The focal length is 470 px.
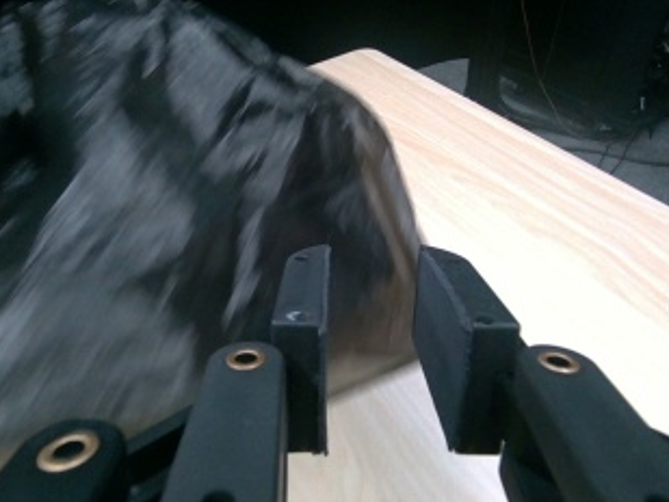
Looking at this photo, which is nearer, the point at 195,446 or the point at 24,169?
the point at 195,446

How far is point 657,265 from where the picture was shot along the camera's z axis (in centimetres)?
36.7

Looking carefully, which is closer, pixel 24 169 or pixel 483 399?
pixel 483 399

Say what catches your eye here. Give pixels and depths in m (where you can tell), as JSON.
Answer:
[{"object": "pale wooden bench", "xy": [563, 230], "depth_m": 0.401}, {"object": "crumpled black bag", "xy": [87, 230]}]

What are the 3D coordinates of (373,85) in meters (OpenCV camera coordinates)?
(0.051, -0.217, 0.615)

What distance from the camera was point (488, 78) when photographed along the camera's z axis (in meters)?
1.585

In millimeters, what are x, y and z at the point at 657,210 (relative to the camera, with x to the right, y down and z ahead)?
(279, -35, 409)

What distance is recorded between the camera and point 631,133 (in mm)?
1571

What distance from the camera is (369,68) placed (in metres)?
0.651

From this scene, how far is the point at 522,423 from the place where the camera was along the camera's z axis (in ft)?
0.227

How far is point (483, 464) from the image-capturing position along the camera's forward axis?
10.83 inches

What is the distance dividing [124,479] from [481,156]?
0.479 metres

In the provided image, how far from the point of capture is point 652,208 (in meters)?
0.411

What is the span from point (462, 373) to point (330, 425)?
245 millimetres

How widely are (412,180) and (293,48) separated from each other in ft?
3.457

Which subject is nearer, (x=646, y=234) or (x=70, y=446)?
(x=70, y=446)

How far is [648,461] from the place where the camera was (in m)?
0.050

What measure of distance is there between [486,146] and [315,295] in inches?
18.14
